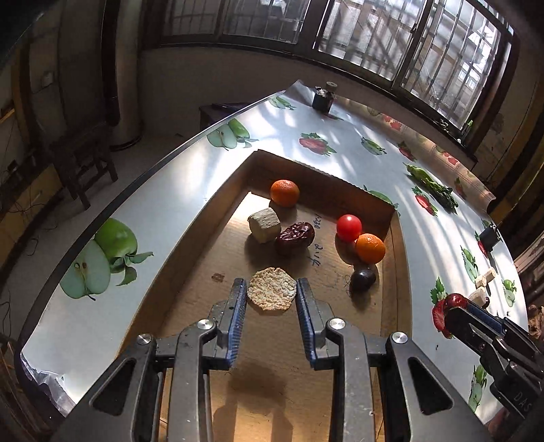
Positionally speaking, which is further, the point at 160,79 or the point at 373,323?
the point at 160,79

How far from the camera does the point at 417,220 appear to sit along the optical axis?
303 millimetres

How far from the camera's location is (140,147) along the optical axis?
55.58 inches

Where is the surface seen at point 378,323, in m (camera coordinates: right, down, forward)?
(0.107, 0.094, 0.174)

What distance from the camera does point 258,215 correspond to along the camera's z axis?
187mm

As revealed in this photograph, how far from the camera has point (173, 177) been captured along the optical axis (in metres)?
0.212

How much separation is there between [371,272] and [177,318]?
0.590 feet

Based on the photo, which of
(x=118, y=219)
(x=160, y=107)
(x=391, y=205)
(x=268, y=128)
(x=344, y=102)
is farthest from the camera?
(x=160, y=107)

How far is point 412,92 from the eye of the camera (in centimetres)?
88.1

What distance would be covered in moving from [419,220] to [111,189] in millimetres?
1577

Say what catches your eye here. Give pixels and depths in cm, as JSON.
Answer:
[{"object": "dark plum", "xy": [362, 279], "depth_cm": 18.1}, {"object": "orange", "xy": [370, 248], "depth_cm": 20.0}, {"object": "red tomato", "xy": [349, 227], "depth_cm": 21.3}, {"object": "cardboard tray", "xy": [190, 238], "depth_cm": 16.1}, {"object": "pale cut block", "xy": [264, 224], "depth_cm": 18.3}]

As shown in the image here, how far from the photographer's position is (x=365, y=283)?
0.181 meters

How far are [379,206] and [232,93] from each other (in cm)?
133.8

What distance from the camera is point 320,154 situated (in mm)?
349

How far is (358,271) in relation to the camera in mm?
187

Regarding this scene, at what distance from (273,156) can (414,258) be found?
0.786 feet

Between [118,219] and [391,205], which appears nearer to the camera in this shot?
[118,219]

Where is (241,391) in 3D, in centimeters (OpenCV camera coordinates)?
(-2.2, 11.9, 11.8)
